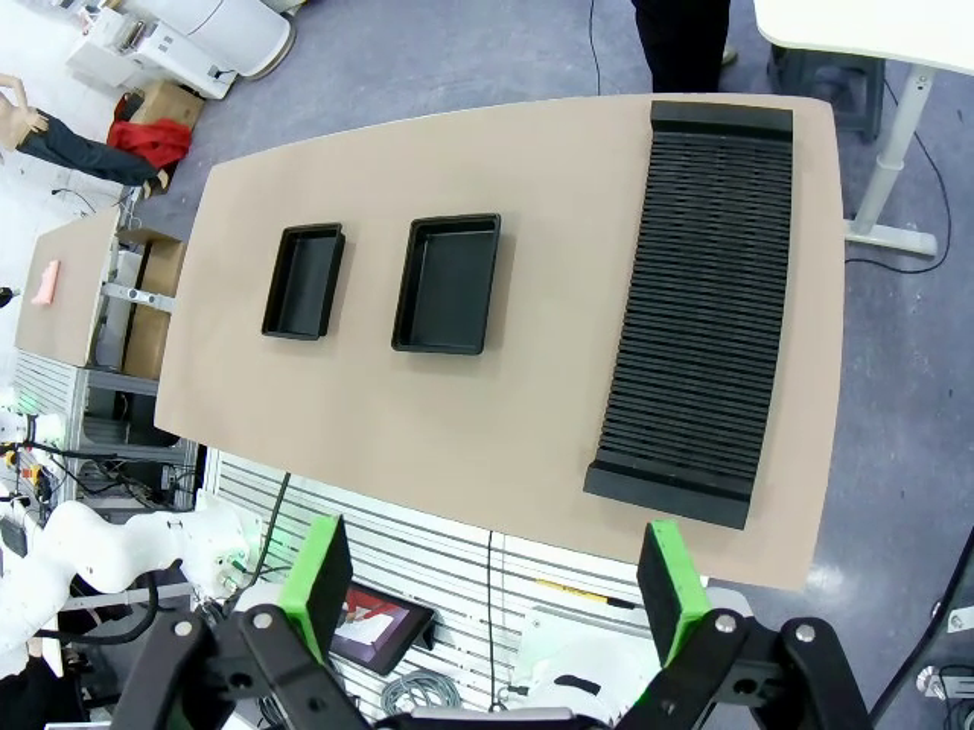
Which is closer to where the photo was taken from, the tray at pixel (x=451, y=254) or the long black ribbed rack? That would be the long black ribbed rack.
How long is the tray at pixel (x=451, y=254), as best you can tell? 187 mm end to end.
